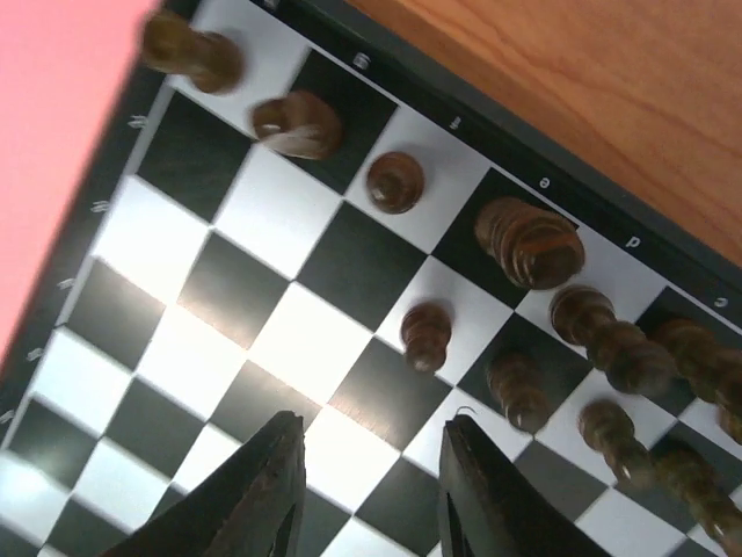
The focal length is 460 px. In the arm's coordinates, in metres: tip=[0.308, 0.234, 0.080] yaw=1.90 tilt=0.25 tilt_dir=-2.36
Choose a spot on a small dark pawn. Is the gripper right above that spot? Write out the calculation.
Small dark pawn: pixel (426, 324)
Where the gripper would land: (396, 346)
Error right in the picture ≈ 0.010 m
Error up in the picture ≈ 0.011 m
Picture right, in the arm's axes = (cos(yaw), sin(yaw)) = (cos(1.90), sin(1.90)) = (-0.323, 0.946)
Picture up, in the arm's axes = (-sin(yaw), cos(yaw)) = (-0.946, -0.323)
Move = error right · picture right + error up · picture up = 0.010 · (-0.323, 0.946) + 0.011 · (-0.946, -0.323) = (-0.014, 0.006) m
Target = tip + move = (0.308, 0.234) + (-0.014, 0.006) = (0.294, 0.240) m
Distance to move = √((-0.014)² + 0.006²) = 0.015 m
Lined up (within 0.02 m)? 0.015 < 0.02, so yes
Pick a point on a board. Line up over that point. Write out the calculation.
Board: pixel (227, 284)
Where the gripper would land: (396, 346)
Error right in the picture ≈ -0.055 m
Error up in the picture ≈ 0.019 m
Picture right, in the arm's axes = (cos(yaw), sin(yaw)) = (cos(1.90), sin(1.90)) = (-0.323, 0.946)
Picture up, in the arm's axes = (-sin(yaw), cos(yaw)) = (-0.946, -0.323)
Move = error right · picture right + error up · picture up = -0.055 · (-0.323, 0.946) + 0.019 · (-0.946, -0.323) = (0.000, -0.058) m
Target = tip + move = (0.308, 0.234) + (0.000, -0.058) = (0.308, 0.176) m
Distance to move = √(0.000² + (-0.058)²) = 0.058 m
Lined up to begin with (within 0.02 m)? 0.058 ≥ 0.02, so no
